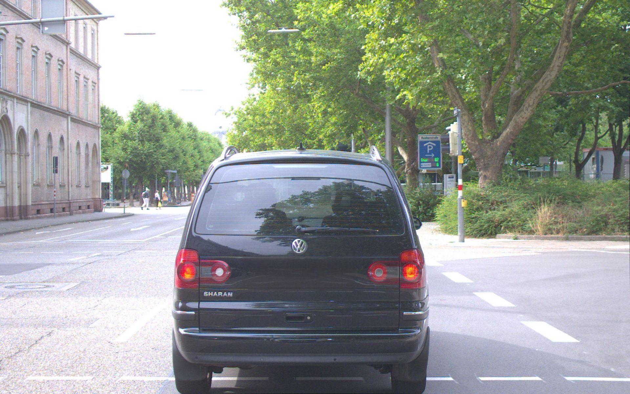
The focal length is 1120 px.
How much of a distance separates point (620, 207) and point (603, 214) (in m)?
0.49

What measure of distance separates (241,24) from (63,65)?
1495 centimetres

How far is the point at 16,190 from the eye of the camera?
52750 mm

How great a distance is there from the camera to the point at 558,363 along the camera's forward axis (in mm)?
9398

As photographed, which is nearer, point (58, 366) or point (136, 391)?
point (136, 391)

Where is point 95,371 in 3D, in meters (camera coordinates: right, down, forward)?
(-1.74, 1.42, 8.98)

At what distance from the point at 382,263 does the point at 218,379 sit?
1.51m

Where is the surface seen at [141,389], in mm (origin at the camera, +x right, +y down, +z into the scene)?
(-1258, 1427, 8240)

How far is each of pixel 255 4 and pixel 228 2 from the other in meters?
1.47

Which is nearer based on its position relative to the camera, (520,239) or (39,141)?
(520,239)

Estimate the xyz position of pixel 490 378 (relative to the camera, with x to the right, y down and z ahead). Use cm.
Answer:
(138, 143, 874)

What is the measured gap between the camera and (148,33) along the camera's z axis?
162ft

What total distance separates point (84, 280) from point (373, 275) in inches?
431

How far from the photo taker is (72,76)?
64.9m

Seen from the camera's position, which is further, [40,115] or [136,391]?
[40,115]

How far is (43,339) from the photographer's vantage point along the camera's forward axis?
10.7m

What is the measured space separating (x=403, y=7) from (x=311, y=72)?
2134cm

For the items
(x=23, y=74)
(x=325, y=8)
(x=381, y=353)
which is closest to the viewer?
(x=381, y=353)

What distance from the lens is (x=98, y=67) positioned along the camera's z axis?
244 feet

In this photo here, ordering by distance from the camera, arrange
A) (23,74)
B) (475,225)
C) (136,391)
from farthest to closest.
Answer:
(23,74)
(475,225)
(136,391)

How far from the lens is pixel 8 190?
49.5 metres

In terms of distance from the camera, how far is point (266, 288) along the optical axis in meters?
6.83

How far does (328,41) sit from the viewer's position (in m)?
46.2
